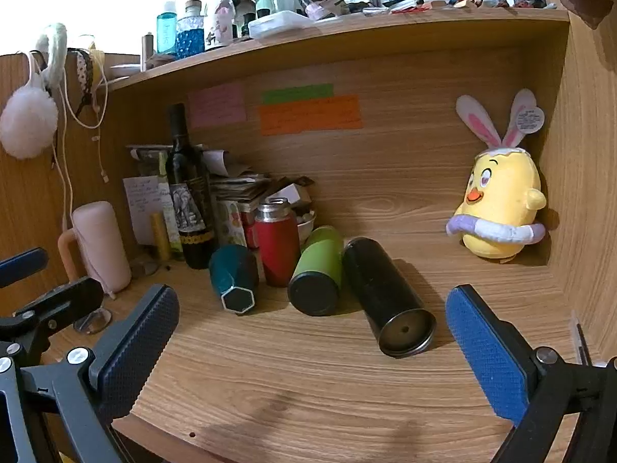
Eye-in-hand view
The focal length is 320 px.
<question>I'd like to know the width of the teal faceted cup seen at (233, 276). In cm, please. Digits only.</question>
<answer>6.5</answer>
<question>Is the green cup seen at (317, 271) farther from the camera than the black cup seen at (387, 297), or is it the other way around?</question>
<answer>green cup</answer>
